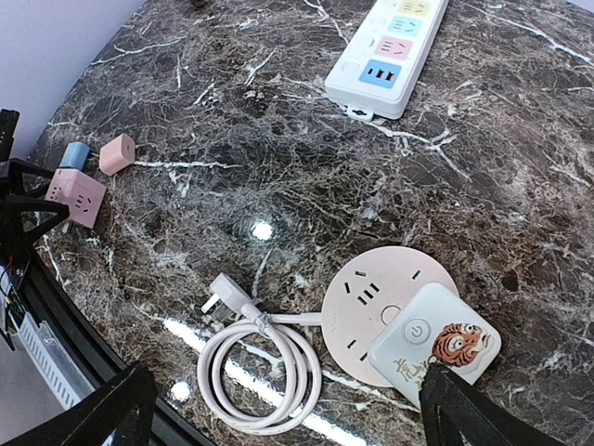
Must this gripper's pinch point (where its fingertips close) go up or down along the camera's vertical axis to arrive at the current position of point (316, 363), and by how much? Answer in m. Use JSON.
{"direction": "down", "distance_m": 0.056}

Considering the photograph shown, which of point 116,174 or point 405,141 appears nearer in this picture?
point 405,141

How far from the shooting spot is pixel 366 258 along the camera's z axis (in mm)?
224

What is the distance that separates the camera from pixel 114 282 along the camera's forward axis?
0.32 m

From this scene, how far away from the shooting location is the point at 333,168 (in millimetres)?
288

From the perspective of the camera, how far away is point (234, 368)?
25.3cm

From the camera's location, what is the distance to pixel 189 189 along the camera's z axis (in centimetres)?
33.1

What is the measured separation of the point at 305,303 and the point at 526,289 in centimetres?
18.5

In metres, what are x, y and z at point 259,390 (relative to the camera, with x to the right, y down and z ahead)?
(-0.024, 0.139, 0.240)

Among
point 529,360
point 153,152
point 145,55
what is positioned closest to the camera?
point 529,360

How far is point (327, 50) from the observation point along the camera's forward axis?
343 mm

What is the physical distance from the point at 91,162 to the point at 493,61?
55.4 centimetres

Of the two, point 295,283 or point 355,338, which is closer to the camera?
point 355,338

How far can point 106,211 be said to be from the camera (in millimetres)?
364

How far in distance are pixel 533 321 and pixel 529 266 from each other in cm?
4.6

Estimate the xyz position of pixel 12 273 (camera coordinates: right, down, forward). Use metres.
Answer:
(-0.463, 0.083, 0.391)

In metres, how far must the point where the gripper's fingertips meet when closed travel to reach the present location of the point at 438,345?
0.09

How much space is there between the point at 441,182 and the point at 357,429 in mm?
215

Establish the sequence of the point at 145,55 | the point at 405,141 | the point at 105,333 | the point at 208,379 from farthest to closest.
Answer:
the point at 145,55, the point at 105,333, the point at 405,141, the point at 208,379

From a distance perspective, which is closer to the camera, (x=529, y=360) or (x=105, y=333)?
(x=529, y=360)

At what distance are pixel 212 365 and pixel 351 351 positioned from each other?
0.13 metres

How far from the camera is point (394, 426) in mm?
201

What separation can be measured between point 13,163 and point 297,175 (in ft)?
1.18

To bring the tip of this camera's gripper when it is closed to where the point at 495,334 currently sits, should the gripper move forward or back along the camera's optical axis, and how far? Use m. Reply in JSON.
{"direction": "forward", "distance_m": 0.039}

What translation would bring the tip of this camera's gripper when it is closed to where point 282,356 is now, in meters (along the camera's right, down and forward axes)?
(-0.005, 0.056, 0.152)

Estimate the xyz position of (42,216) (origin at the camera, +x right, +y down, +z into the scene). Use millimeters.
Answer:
(-400, -13, 412)

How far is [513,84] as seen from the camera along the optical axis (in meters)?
0.26
